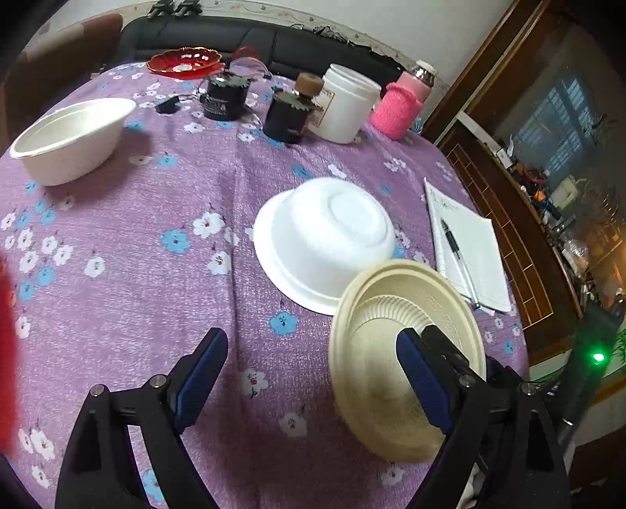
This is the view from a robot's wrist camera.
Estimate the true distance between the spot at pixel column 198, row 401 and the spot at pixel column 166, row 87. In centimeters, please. 45.2 cm
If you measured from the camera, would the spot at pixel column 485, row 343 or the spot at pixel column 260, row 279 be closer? the spot at pixel column 260, row 279
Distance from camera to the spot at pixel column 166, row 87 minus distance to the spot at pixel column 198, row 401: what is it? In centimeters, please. 19.7 cm
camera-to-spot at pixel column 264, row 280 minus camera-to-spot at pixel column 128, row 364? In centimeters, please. 6.8 cm
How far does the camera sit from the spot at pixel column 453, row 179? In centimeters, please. 45.1 cm
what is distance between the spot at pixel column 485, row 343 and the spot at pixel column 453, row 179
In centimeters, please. 37.6 cm
